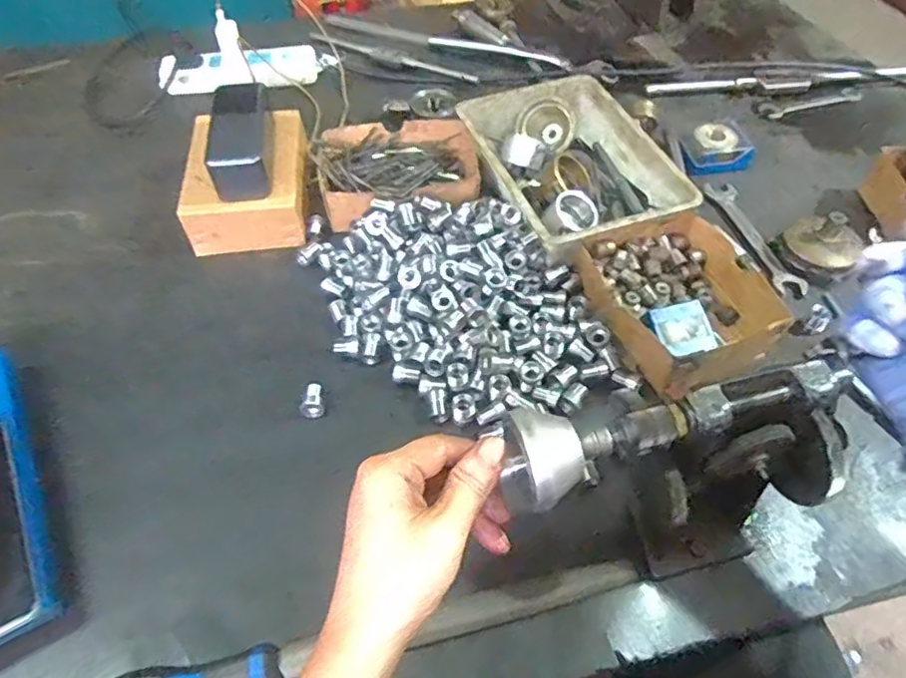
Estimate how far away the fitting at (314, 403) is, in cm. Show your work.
Endpoints: (313, 382), (313, 419)
Real size ≈ 3.2 cm
Apparent size = 419 - 382 = 37 px
Focal length ≈ 610 px
Depth = focal length * real size / apparent size = 610 * 3.2 / 37 = 52.8 cm
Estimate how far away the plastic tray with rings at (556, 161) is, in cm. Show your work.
Endpoints: (456, 108), (702, 201)
Real size ≈ 28.5 cm
Apparent size = sqrt((702 - 456)^2 + (201 - 108)^2) = 263 px
Depth = focal length * real size / apparent size = 610 * 28.5 / 263 = 66.1 cm
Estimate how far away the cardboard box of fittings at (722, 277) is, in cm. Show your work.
Endpoints: (637, 228), (732, 377)
Real size ≈ 16.6 cm
Apparent size = sqrt((732 - 637)^2 + (377 - 228)^2) = 177 px
Depth = focal length * real size / apparent size = 610 * 16.6 / 177 = 57.2 cm
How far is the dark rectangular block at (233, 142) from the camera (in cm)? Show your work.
Endpoints: (235, 84), (237, 202)
Real size ≈ 12.1 cm
Apparent size = sqrt((237 - 235)^2 + (202 - 84)^2) = 118 px
Depth = focal length * real size / apparent size = 610 * 12.1 / 118 = 62.6 cm
